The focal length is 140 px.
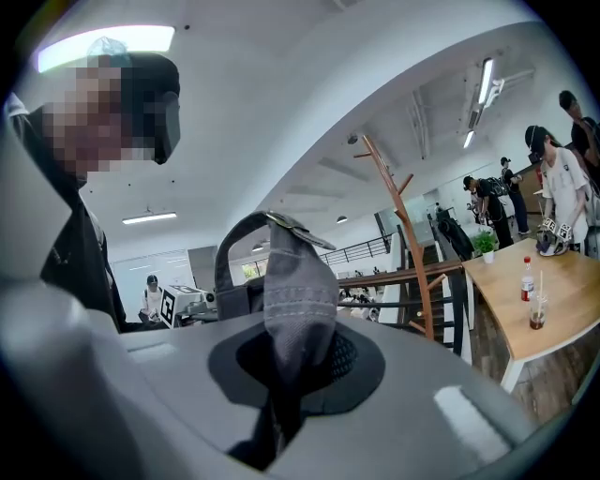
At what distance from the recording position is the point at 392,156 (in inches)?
110.96

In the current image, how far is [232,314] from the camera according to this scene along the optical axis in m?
0.116

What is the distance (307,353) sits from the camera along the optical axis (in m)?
0.075

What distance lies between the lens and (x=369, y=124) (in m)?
1.963

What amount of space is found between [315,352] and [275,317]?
0.120 feet

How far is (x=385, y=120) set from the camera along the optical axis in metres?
1.870

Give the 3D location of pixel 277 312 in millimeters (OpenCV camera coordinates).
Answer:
(-14, 43, 75)

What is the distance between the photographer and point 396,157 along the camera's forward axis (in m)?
2.853

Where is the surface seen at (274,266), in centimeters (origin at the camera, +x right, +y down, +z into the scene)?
(-1.5, 1.7, 8.1)

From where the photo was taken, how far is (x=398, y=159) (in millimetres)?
2941

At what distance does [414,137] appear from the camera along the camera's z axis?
7.139 feet

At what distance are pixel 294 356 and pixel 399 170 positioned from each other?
4.685m

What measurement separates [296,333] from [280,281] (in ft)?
0.102
